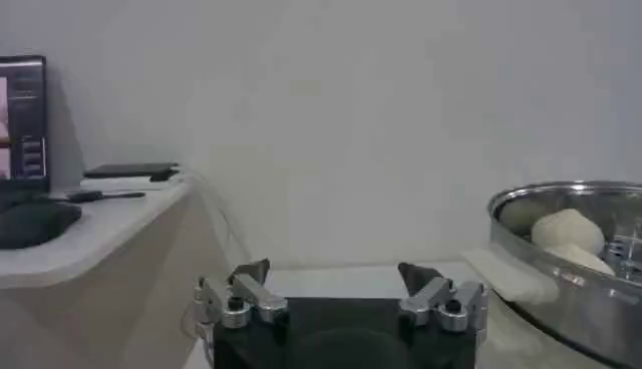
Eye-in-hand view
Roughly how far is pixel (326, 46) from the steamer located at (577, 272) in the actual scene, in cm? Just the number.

50.7

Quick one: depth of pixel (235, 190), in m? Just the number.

0.681

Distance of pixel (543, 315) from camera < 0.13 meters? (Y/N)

N

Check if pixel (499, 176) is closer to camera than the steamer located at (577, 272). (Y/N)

N

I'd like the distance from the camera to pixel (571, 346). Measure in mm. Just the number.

273

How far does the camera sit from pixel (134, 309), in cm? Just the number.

77.4

